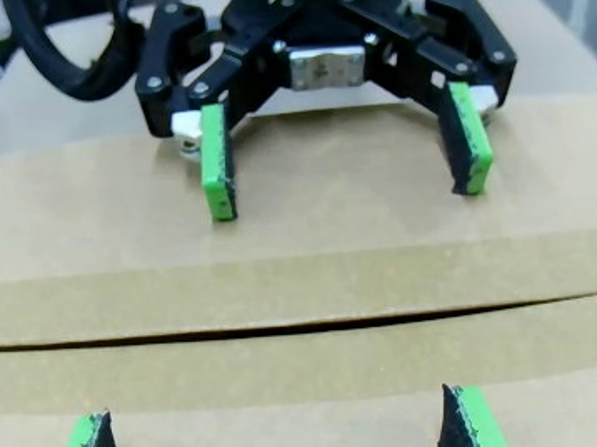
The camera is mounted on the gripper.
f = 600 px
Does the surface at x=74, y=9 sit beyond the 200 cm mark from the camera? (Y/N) N
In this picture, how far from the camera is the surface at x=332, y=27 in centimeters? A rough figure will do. 27
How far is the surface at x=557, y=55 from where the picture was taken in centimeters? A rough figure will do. 53
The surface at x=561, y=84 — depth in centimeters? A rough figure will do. 49
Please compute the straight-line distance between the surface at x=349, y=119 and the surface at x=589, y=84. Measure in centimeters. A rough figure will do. 29
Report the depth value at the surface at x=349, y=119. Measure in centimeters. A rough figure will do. 32
